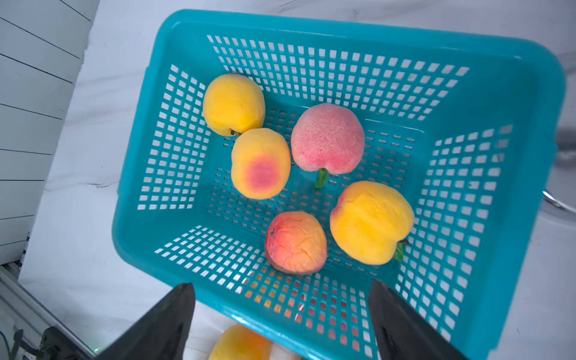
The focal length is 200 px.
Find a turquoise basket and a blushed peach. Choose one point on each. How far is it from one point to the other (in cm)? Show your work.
Turquoise basket: at (454, 100), depth ≈ 18.7 cm
Blushed peach: at (297, 248), depth ≈ 21.0 cm
Difference across the image ≈ 19.8 cm
Depth difference = 21.0 - 18.7 = 2.3 cm
Total distance = √(difference across the image² + depth difference²) = √(19.8² + 2.3²) = 19.9 cm
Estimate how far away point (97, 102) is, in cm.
39.0
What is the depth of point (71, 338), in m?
0.377
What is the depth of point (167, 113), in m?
0.244
